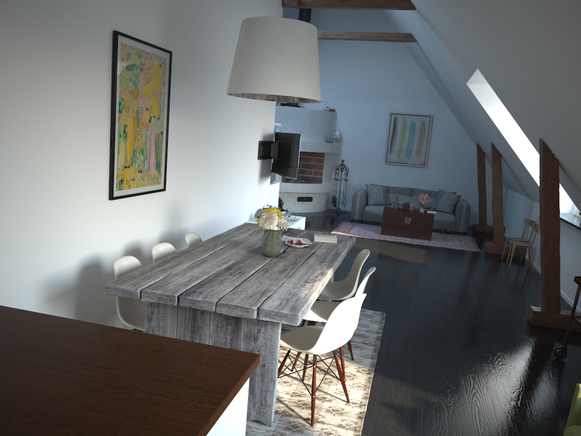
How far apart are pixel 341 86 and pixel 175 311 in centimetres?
974

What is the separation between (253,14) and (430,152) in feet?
21.8

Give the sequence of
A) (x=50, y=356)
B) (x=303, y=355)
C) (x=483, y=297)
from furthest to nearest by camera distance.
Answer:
(x=483, y=297)
(x=303, y=355)
(x=50, y=356)

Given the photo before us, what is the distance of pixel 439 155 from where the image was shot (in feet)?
37.8

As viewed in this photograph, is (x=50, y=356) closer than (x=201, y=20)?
Yes

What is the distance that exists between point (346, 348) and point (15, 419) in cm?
314

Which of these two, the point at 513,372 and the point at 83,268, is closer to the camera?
the point at 83,268

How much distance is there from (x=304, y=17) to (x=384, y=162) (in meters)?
3.73

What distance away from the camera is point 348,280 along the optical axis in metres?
4.41

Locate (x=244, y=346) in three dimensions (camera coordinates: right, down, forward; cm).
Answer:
(-26, 74, 292)

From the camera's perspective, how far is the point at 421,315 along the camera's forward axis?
16.8 feet

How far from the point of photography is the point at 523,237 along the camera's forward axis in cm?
871

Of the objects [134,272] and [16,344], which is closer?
[16,344]

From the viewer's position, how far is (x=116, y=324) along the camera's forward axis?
396cm

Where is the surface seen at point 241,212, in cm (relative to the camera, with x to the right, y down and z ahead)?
(-63, -8, 655)

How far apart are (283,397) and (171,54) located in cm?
287

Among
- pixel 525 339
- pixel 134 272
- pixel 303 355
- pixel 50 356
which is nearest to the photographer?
pixel 50 356

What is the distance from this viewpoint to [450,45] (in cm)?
612

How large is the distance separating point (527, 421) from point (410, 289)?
2787 mm

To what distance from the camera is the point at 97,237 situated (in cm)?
358

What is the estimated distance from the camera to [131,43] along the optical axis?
12.0 ft

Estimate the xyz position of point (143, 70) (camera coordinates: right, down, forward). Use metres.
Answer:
(-1.12, -1.13, 3.86)

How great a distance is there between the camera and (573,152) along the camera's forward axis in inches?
165
